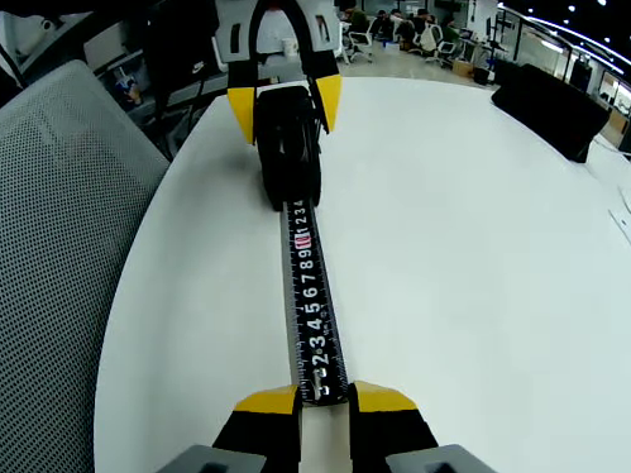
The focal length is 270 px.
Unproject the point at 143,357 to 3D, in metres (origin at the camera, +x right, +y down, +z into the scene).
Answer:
(-0.112, 0.075, 0.135)

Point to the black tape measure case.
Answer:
(288, 148)

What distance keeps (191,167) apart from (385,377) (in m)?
0.285

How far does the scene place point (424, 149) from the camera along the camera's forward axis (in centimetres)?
27.2

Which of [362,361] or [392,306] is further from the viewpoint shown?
[392,306]

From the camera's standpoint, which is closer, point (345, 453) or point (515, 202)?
point (345, 453)

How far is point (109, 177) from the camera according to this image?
8.71 inches

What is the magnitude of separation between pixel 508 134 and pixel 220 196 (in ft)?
1.369

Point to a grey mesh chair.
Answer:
[15,266]

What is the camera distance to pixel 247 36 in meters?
0.155

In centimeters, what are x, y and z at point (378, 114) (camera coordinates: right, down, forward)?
(8.7, -17.2, 34.2)

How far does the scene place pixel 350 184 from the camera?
0.232 meters

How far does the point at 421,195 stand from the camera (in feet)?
0.717

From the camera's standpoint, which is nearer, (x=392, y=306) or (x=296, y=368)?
(x=296, y=368)

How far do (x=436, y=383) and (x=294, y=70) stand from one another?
1058 millimetres

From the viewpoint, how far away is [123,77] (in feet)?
2.503

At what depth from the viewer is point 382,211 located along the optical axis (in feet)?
0.676

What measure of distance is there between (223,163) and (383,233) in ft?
0.624

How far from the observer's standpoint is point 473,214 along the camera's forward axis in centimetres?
20.1
